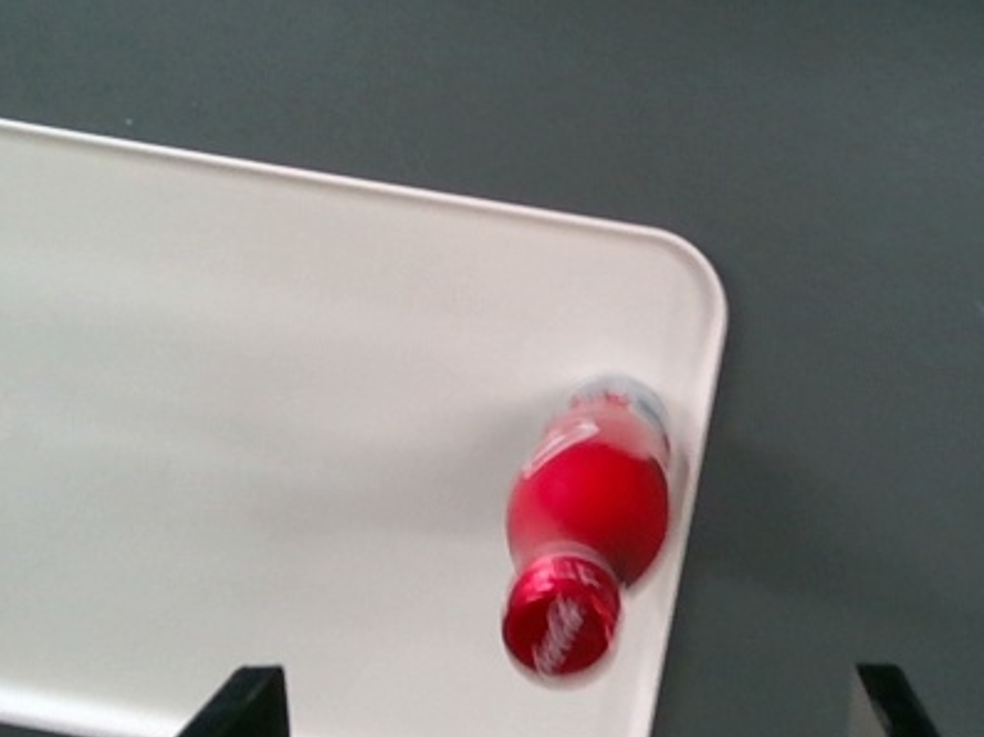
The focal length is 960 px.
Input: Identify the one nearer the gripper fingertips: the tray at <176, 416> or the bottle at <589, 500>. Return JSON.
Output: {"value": "bottle"}
